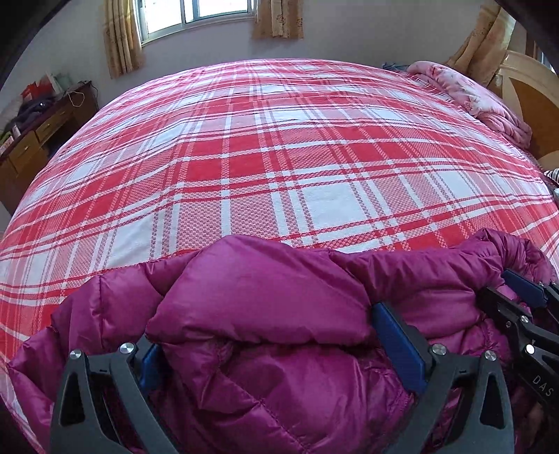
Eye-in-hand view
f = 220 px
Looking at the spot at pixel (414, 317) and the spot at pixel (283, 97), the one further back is the spot at pixel (283, 97).
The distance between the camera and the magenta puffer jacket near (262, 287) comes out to 8.3 centimetres.
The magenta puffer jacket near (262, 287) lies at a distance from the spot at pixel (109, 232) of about 15.9 centimetres.
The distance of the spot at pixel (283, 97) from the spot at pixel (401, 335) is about 37.0 centimetres.
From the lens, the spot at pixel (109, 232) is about 14.5 centimetres away.
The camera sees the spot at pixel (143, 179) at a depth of 18.2 centimetres.
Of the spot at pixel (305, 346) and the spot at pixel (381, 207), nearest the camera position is the spot at pixel (305, 346).
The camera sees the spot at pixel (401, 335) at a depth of 7.4 centimetres.
